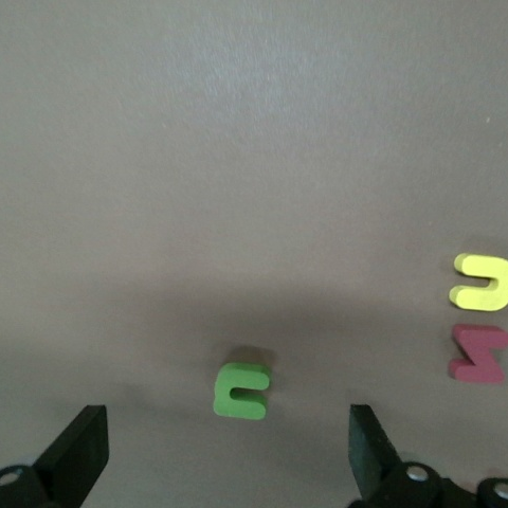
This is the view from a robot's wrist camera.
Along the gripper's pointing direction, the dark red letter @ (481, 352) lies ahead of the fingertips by 1.5 cm.
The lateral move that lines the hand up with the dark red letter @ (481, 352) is 10.8 cm to the right.
